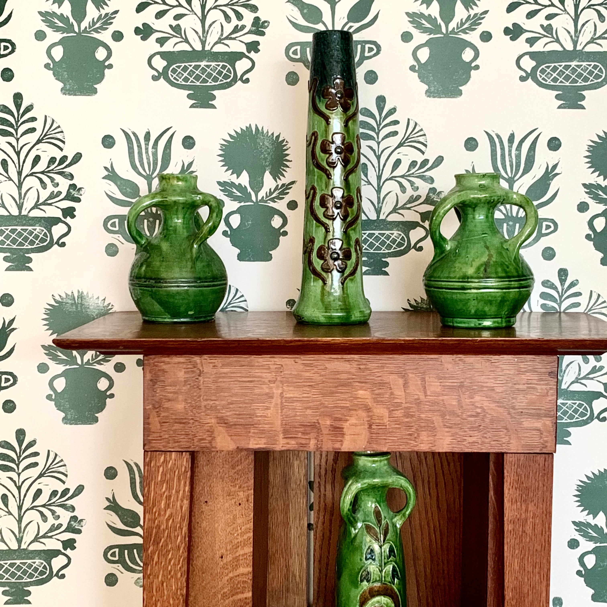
* **larger of pair the ceramic pottery at 332,190 and the small green two-handled jug at 479,255:** the ceramic pottery
